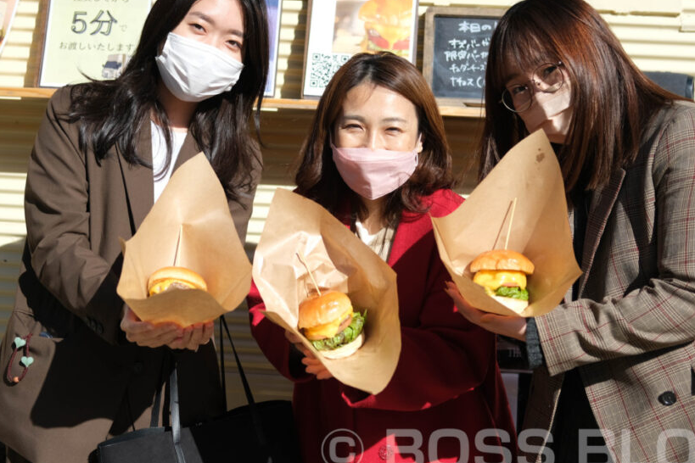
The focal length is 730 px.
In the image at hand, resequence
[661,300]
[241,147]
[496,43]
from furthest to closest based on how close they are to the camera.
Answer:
[241,147], [496,43], [661,300]

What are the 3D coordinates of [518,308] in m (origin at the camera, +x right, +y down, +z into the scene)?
(0.51, 0.23, 2.22)

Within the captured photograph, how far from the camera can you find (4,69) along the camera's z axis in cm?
394

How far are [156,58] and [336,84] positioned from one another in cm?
67

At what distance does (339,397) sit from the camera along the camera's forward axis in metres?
2.41

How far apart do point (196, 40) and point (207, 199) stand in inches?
25.5

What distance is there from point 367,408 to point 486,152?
3.23ft

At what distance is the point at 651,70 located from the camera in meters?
3.85

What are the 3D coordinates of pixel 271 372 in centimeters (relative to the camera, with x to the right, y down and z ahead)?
(-41, 76, 397)

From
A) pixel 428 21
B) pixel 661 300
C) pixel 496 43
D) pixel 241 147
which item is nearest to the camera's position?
pixel 661 300

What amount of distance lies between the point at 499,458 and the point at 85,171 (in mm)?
1675

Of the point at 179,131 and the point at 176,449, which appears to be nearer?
the point at 176,449

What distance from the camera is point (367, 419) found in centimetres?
233

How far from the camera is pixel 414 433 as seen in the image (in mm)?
2332

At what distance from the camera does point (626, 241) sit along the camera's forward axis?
2.10 meters

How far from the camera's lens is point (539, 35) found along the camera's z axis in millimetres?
2224

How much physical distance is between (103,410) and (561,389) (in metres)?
1.48

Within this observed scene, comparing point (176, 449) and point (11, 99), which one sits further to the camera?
point (11, 99)

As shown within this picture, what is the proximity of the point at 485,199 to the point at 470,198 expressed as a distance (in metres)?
0.06

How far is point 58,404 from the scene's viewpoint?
94.3 inches

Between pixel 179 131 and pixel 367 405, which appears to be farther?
pixel 179 131

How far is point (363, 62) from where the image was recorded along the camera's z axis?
259 centimetres

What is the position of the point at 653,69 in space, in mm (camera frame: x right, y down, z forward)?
(1611, -855, 3858)
